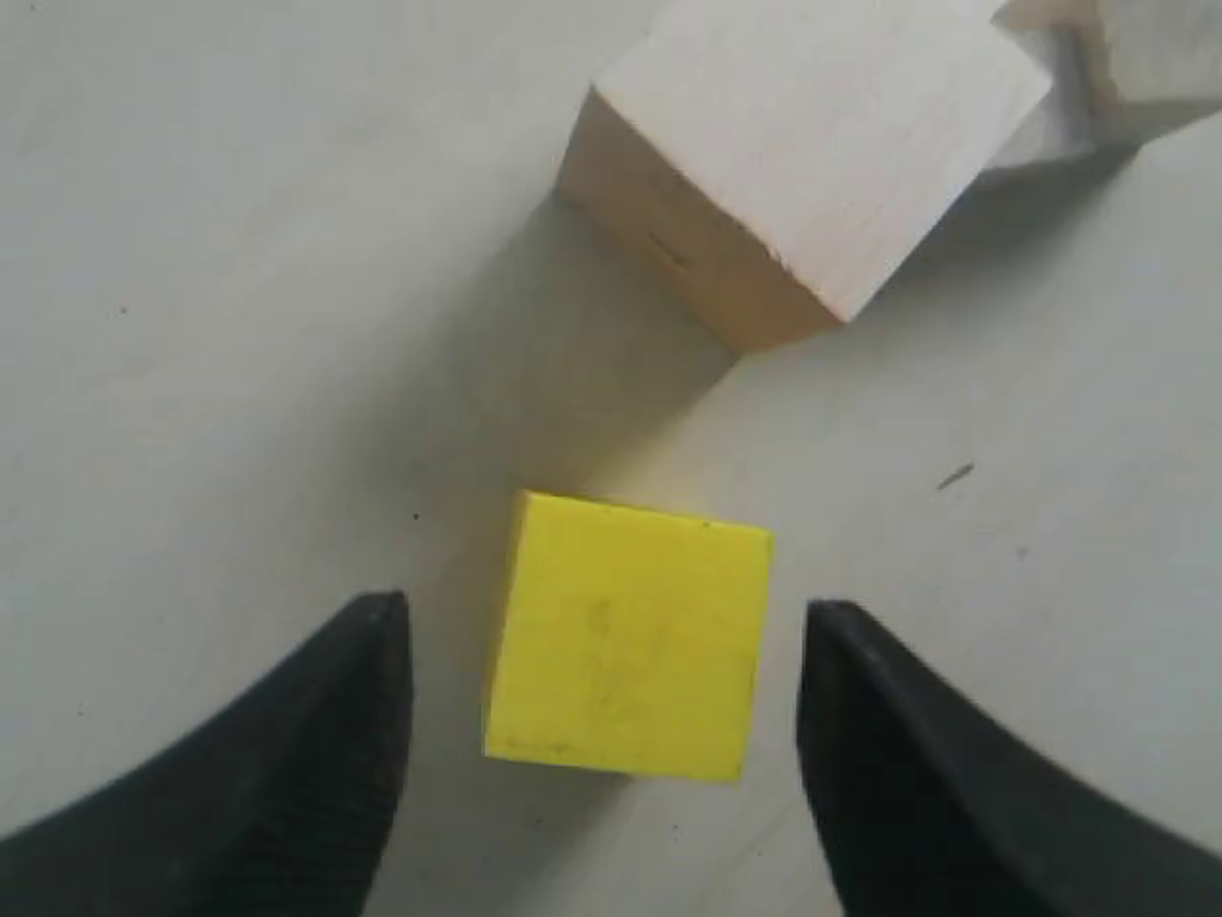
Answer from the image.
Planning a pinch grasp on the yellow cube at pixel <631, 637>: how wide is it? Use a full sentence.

The estimated width of the yellow cube at pixel <631, 637> is 5.9 centimeters.

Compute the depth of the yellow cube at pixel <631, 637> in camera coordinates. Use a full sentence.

The camera sees the yellow cube at pixel <631, 637> at a depth of 21.0 centimeters.

